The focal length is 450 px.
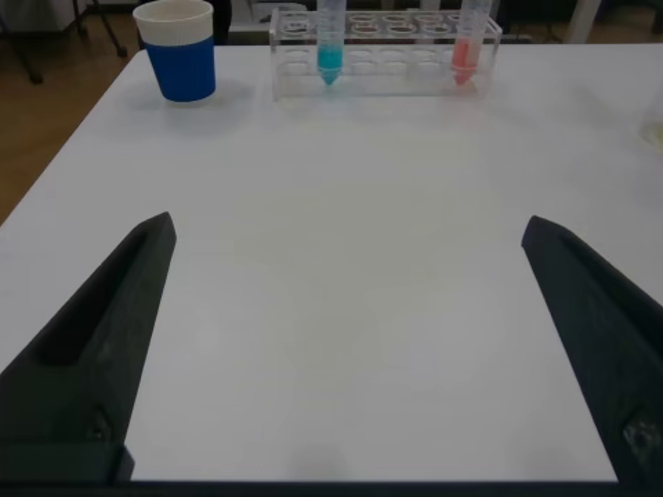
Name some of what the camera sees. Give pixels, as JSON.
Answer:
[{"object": "clear plastic tube rack", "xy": [384, 55]}]

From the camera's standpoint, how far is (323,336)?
10.64 inches

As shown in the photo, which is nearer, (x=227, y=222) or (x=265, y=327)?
(x=265, y=327)

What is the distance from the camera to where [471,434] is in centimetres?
23.1

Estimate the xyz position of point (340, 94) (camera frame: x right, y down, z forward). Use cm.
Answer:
(1.0, -17.5, 50.6)

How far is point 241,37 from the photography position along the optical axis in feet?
6.436

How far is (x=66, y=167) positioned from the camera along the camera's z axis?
390 millimetres

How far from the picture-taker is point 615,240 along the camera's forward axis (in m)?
0.339

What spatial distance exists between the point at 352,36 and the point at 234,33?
66.47 inches

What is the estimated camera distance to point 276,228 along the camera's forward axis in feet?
1.113

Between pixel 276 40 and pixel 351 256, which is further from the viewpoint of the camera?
pixel 276 40

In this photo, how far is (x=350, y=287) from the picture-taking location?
298 mm

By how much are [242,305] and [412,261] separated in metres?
0.122

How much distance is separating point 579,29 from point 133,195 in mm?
1961

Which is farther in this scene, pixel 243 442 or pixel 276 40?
pixel 276 40

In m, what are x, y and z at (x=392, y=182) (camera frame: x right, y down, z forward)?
(0.052, -0.056, 0.385)

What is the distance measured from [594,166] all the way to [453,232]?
0.575ft

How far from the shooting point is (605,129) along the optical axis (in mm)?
463
